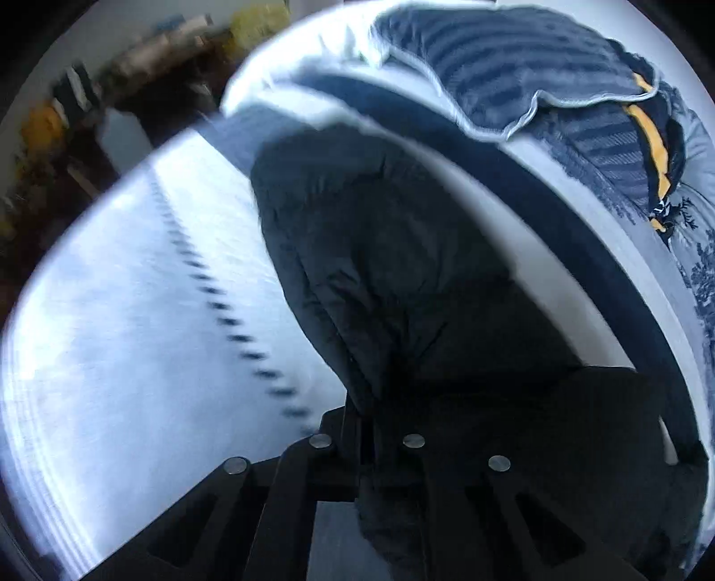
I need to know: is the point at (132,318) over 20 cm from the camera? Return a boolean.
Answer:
false
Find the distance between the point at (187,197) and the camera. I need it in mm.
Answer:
Looks like 171 mm.
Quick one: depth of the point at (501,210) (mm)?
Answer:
It's 189 mm away.
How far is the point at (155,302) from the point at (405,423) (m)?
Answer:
Just about 0.158 m.
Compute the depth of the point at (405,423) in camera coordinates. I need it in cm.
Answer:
Somewhere near 9.1 cm.
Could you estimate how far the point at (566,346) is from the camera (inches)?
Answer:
5.7 in, roughly.
